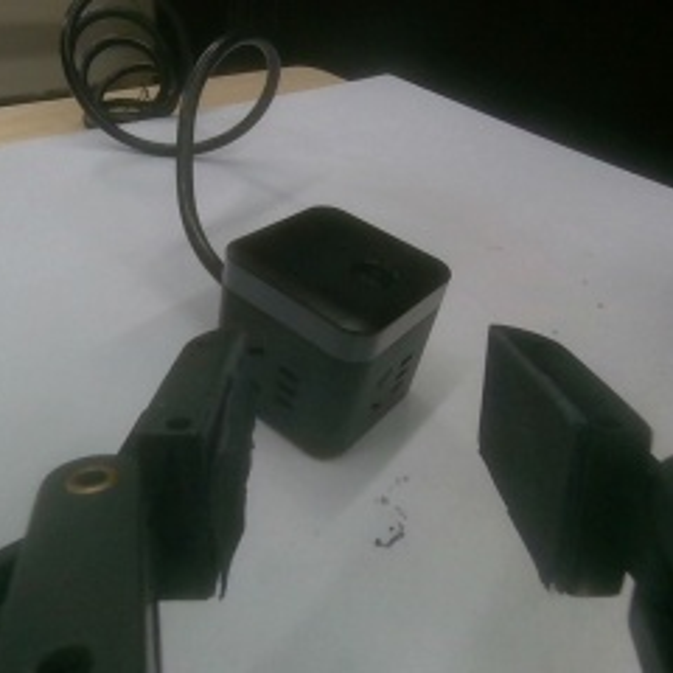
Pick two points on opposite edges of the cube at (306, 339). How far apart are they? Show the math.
Actual size ~ 7.9 cm
Edge pixels: (265, 422), (366, 222)
Size in the image = sqrt((366 - 265)**2 + (422 - 222)**2) = 224 px
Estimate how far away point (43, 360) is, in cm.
22.1
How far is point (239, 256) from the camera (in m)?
0.190
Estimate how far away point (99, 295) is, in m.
0.254
